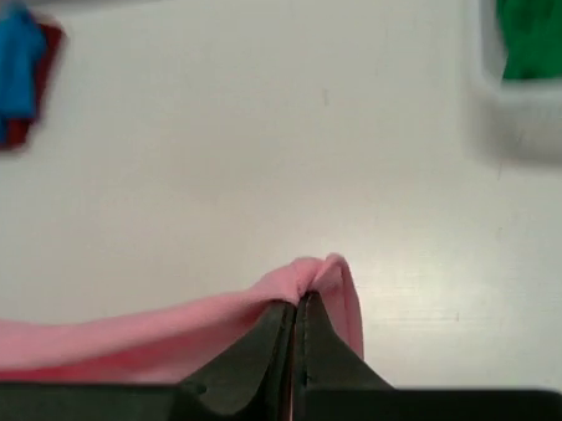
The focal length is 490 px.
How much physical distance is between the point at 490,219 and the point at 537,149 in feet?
0.306

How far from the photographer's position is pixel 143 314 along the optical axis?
48.4 cm

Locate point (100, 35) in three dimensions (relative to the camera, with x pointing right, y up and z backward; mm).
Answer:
(-279, 270, -795)

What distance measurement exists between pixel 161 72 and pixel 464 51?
41.4 centimetres

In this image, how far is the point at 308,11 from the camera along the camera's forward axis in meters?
0.677

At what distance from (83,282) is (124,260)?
61 millimetres

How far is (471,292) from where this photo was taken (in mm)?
469

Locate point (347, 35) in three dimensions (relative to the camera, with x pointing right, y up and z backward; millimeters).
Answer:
(87, 226, -640)

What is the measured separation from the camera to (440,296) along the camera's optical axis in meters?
0.477

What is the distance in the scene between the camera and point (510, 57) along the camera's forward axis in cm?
52.7

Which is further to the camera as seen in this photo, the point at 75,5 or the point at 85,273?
the point at 75,5

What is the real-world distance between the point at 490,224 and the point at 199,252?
0.330 metres

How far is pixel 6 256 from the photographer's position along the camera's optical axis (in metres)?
0.684

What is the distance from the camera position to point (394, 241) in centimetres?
51.5

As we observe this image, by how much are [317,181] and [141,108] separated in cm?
29.3

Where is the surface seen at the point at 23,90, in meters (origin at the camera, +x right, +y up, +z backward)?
(-0.368, 0.171, -0.736)

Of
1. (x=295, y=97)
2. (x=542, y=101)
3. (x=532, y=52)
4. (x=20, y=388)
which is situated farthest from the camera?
(x=295, y=97)

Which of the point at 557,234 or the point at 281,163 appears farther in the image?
the point at 281,163

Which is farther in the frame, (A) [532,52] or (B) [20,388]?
(A) [532,52]

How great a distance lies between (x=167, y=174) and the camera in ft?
2.127

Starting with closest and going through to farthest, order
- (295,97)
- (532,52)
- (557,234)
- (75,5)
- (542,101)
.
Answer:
(542,101), (557,234), (532,52), (295,97), (75,5)

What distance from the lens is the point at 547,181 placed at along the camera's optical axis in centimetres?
48.5

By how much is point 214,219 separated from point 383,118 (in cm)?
23.5
